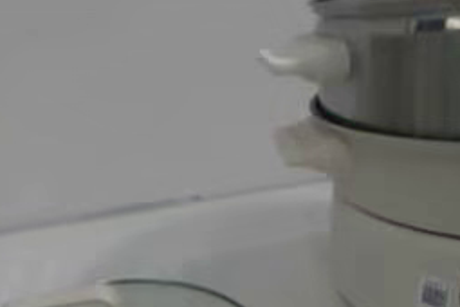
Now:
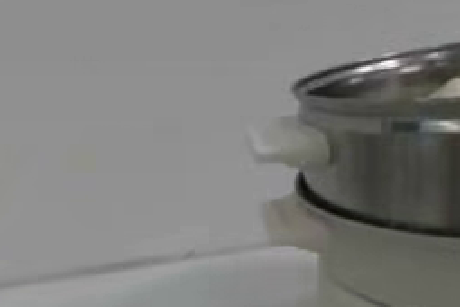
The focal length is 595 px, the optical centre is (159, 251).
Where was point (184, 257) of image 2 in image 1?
[190, 202]
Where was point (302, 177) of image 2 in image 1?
[318, 101]
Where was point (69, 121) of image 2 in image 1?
[71, 60]
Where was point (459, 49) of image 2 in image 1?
out of view
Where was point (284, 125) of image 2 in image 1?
[300, 40]
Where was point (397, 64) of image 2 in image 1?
out of view
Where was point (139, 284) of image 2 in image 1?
[144, 228]
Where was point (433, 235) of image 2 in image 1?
out of view
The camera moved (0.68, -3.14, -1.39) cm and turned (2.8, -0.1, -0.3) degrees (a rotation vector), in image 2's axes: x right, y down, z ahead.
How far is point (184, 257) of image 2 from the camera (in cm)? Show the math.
Match in image 1: (190, 202)
Lens distortion: small
Without the rotation = (190, 202) rotated by (-2.8, 0.1, 0.3) degrees = (191, 231)
Shift in y = 231 − 257 = -26 px
Pixels from centre = 231 − 251 = -20 px
Depth = (focal length × move down − pixels from centre × move ahead) / shift = (595 × (-3.14) − (-20) × (-1.39)) / (-26) = (-1868.3 − 27.8) / (-26) = -1896.1 / (-26) = 72.9 cm
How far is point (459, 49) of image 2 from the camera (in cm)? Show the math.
Match in image 1: out of view, so can't triangulate
Estimated depth ≈ 49.2 cm
